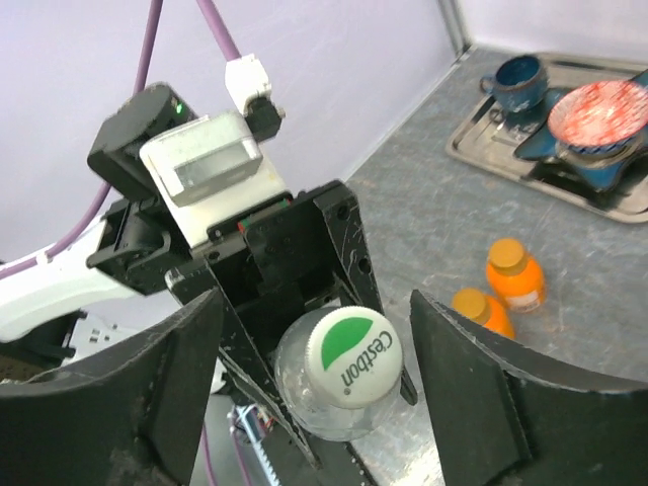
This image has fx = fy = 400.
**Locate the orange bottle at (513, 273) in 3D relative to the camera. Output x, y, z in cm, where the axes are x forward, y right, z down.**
45.7, 22.2, 3.5

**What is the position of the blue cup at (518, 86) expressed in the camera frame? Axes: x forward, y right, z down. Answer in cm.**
64.2, 32.2, -25.7

